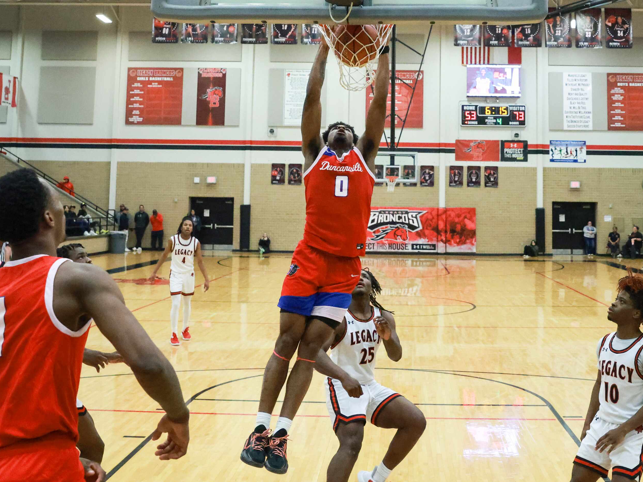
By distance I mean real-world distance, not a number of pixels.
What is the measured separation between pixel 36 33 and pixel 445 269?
17.6 meters

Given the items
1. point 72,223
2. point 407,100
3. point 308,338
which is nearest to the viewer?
point 308,338

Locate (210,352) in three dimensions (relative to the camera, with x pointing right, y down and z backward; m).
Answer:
(-1.39, 1.39, -7.35)

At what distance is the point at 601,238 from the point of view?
2173 centimetres

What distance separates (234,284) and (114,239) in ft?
29.7

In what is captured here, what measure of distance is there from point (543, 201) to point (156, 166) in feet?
47.8

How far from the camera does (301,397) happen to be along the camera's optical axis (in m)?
3.08

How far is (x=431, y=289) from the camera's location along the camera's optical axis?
1301 cm

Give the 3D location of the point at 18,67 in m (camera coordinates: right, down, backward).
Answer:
(-11.42, -6.53, -22.18)

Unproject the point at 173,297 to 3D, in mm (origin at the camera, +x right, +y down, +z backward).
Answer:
(-1985, 756, -7883)

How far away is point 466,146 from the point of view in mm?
21631

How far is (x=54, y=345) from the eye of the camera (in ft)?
5.32

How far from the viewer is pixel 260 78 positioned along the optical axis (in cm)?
2194

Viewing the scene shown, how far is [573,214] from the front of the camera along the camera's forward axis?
2197 centimetres

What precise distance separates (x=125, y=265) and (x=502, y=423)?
44.9 ft

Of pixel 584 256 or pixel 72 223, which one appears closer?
pixel 72 223

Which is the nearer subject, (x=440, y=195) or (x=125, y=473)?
(x=125, y=473)

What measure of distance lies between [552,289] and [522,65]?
444 inches

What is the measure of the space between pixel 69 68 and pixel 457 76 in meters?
14.6

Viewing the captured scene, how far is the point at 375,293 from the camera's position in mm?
4153

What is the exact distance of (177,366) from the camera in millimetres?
6661

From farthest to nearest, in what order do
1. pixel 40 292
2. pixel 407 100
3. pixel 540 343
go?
pixel 407 100 > pixel 540 343 > pixel 40 292

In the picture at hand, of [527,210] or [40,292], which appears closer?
[40,292]
